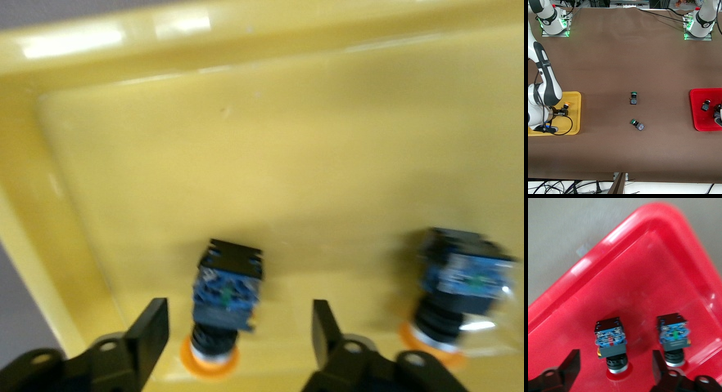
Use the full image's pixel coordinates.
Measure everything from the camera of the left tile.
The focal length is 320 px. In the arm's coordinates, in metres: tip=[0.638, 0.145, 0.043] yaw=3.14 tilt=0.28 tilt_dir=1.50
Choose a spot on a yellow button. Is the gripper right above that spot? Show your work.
Yellow button: pixel (226, 297)
Where the gripper would land: (244, 298)
Gap right in the image ≈ -0.009 m
Gap up in the image ≈ 0.001 m
Image right, in the arm's axes = (cos(yaw), sin(yaw)) = (cos(3.14), sin(3.14)) = (-1.000, 0.002)
Image up, in the arm's axes = (-sin(yaw), cos(yaw)) = (-0.002, -1.000)
Move = gap right × image right + gap up × image up = -0.009 × (-1.000, 0.002) + 0.001 × (-0.002, -1.000) = (0.009, -0.001) m
Target = tip + move = (0.638, 0.145) + (0.009, -0.001) = (0.647, 0.144) m
Length of the move = √(0.009² + (-0.001)²) = 0.009 m
Lined up (within 0.02 m)? 0.009 < 0.02, so yes
